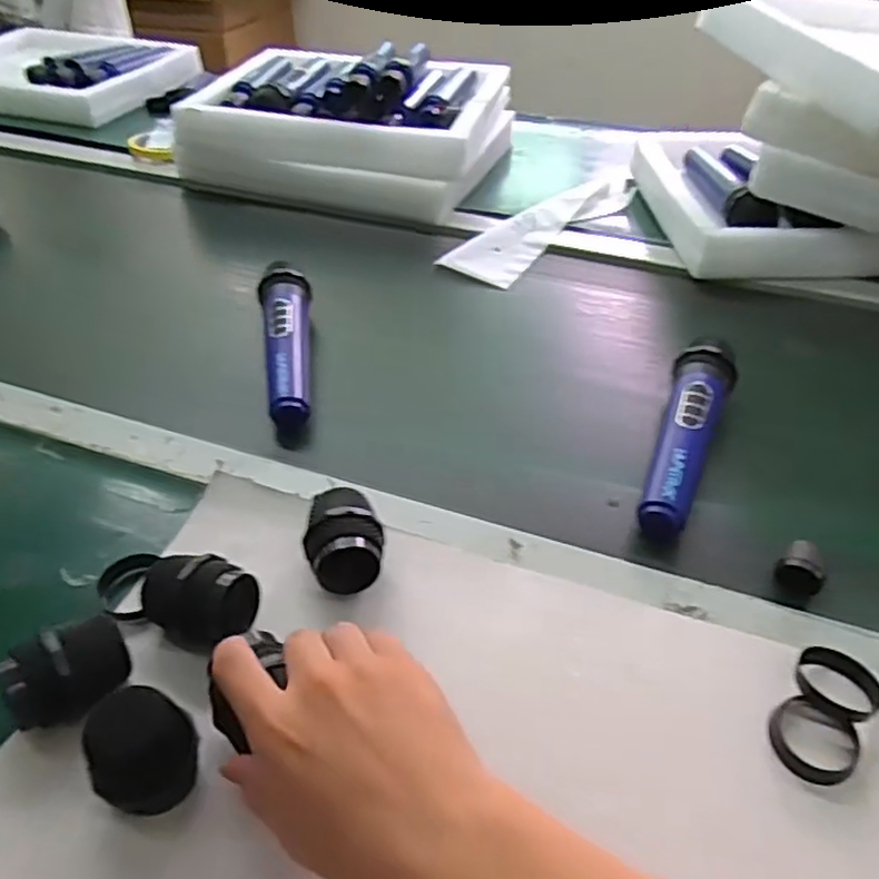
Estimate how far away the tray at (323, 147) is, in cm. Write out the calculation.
Edge pixels: (178, 103), (506, 154)
Physical span: about 42.0 cm
Apparent span = sqrt((506 - 178)^2 + (154 - 103)^2) = 332 px
Focal length: about 720 px
Depth = focal length * physical span / apparent span = 720 * 42.0 / 332 = 91.1 cm
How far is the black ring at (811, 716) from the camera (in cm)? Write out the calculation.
Edge pixels: (768, 720), (856, 766)
Physical span: about 5.1 cm
Apparent span = sqrt((856 - 768)^2 + (766 - 720)^2) = 99 px
Depth = focal length * physical span / apparent span = 720 * 5.1 / 99 = 37.1 cm
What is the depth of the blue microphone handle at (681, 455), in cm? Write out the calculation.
Edge pixels: (719, 341), (648, 541)
Physical span: about 15.7 cm
Apparent span = sqrt((719 - 648)^2 + (541 - 341)^2) = 212 px
Depth = focal length * physical span / apparent span = 720 * 15.7 / 212 = 53.3 cm
